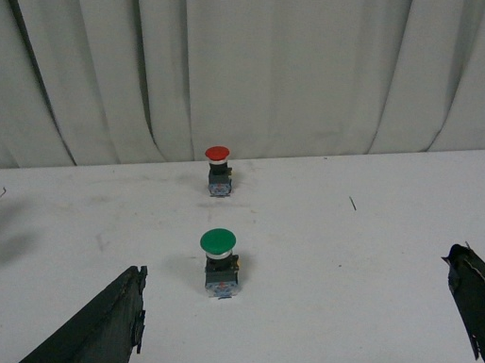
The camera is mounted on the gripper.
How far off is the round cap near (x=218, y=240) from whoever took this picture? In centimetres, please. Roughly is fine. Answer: 40 centimetres.
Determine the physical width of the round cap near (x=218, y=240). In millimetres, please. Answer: 37 millimetres.
